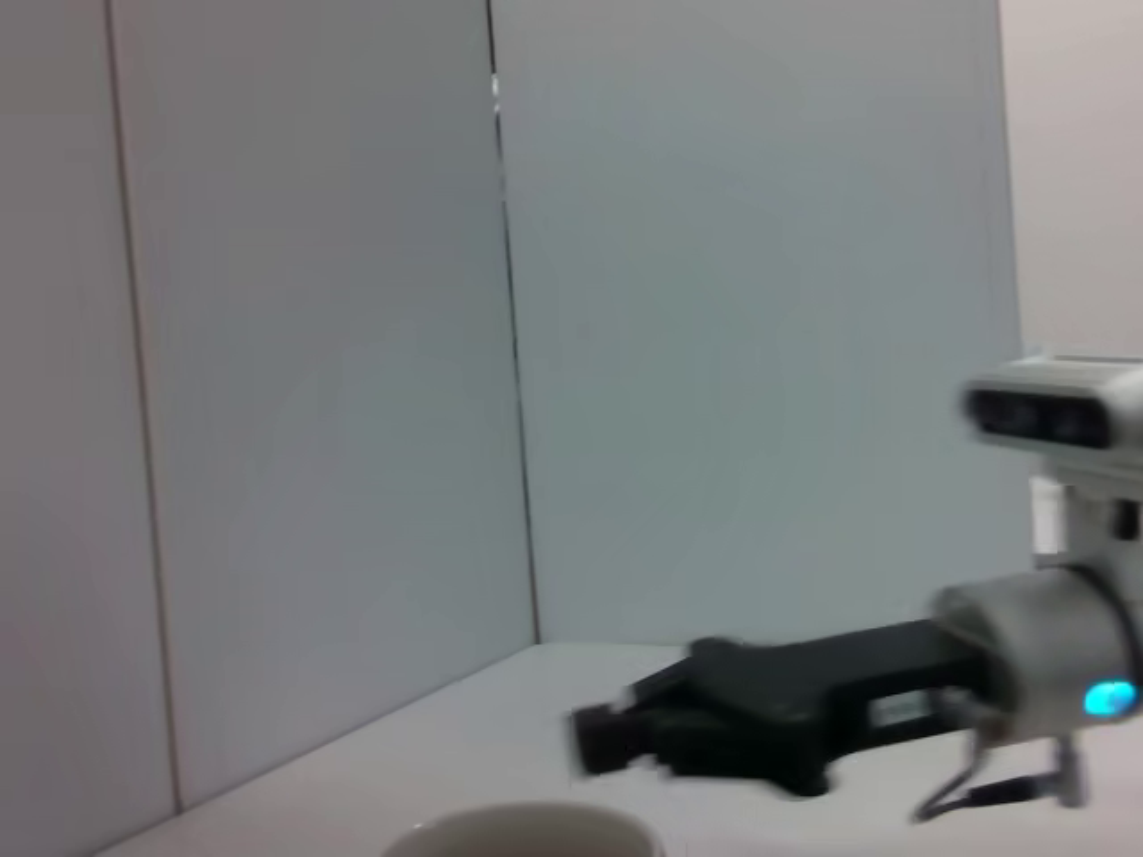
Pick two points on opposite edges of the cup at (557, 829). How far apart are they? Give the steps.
True size ≈ 6.9 cm
Edge pixels: (413, 829), (649, 829)
Apparent size = 649 - 413 = 236 px
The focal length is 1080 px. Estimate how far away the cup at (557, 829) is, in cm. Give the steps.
Depth = focal length × true size / apparent size = 1080 × 6.9 / 236 = 31.6 cm
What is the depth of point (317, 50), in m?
0.731
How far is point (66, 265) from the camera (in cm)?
55.4
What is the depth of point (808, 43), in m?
0.806
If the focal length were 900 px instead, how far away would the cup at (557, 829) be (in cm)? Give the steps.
Depth = focal length × true size / apparent size = 900 × 6.9 / 236 = 26.3 cm
